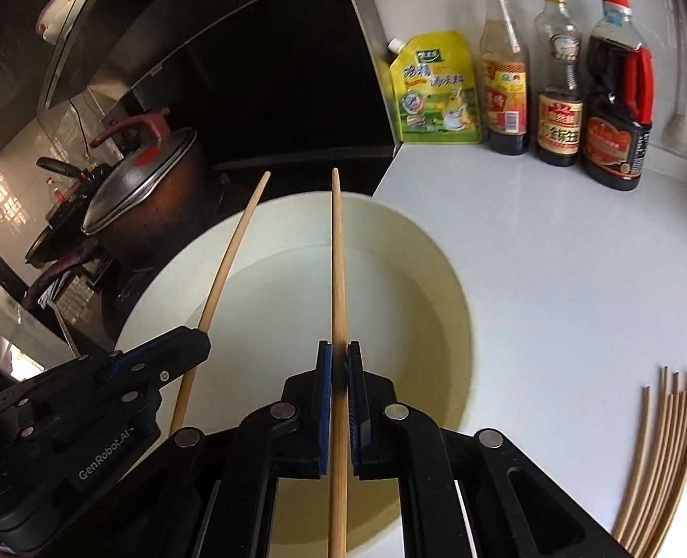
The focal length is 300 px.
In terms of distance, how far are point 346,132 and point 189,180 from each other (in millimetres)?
255

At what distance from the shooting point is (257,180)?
0.498 m

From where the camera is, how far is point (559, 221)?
0.261 m

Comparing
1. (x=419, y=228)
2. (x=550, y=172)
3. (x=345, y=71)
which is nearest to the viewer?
(x=419, y=228)

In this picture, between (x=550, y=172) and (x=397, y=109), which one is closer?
(x=550, y=172)

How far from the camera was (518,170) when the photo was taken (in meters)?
0.328

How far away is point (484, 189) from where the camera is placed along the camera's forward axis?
0.322m

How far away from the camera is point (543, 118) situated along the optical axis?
28.3cm

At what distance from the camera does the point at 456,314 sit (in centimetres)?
17.2

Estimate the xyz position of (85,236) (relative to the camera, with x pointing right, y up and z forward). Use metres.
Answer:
(-0.348, 0.059, 0.294)

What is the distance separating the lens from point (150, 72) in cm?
43.4

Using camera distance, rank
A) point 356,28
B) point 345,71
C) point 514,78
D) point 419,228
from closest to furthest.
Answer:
1. point 419,228
2. point 514,78
3. point 356,28
4. point 345,71

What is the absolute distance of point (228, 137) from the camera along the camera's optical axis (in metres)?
0.533

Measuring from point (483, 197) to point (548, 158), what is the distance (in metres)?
0.135

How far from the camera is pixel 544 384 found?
0.579 feet

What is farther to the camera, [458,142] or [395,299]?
[458,142]

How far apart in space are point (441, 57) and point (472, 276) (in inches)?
12.83

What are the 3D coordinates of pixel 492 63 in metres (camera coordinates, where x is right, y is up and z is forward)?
(0.183, 0.263, 0.263)

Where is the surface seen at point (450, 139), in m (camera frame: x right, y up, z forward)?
(0.160, 0.209, 0.396)

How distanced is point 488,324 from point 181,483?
0.233 meters

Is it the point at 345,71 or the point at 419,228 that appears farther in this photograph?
the point at 345,71

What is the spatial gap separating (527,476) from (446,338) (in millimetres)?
151

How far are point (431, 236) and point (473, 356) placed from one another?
0.084 meters
